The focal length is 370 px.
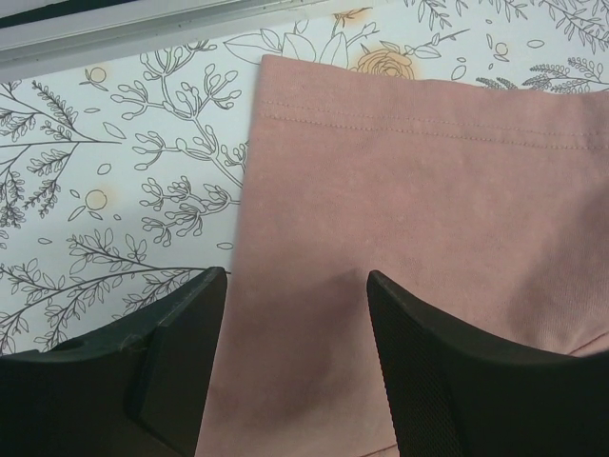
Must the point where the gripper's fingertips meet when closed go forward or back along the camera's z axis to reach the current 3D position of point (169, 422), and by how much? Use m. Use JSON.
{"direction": "back", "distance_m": 0.060}

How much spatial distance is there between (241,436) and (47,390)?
5.06 inches

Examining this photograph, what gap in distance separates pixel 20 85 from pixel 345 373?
188mm

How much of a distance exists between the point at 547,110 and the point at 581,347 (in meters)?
0.108

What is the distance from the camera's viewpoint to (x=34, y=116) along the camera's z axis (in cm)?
16.0

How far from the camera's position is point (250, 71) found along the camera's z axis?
0.164m

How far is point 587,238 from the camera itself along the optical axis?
0.551 feet

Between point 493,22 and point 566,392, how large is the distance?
0.181 metres

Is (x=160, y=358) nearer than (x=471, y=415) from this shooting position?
No

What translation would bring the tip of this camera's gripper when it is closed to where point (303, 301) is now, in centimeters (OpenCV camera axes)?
(0.4, 1.2, 1.1)

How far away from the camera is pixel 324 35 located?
0.166m

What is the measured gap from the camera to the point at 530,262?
16.6cm

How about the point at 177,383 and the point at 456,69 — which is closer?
the point at 177,383

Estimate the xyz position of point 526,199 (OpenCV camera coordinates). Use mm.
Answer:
(104, -15, 167)

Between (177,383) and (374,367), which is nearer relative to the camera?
(177,383)

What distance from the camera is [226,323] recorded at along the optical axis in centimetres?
15.9

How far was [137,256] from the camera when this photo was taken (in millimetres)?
159

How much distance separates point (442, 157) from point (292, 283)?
87 mm

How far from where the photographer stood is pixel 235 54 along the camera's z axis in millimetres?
164

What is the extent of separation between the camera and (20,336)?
0.156 metres

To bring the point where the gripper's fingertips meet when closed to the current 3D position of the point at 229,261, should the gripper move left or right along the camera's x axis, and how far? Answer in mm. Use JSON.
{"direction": "left", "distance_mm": 28}

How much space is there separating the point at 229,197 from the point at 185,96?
0.049 metres

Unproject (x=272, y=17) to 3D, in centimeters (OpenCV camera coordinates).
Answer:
(-1.2, -10.3, 17.8)

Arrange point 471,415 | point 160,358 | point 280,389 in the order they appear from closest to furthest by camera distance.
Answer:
point 471,415 < point 160,358 < point 280,389

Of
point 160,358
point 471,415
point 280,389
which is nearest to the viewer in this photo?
point 471,415

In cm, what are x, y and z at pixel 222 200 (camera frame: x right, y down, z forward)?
(-3.2, -1.4, 16.2)

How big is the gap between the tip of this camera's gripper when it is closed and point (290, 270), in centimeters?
1.2
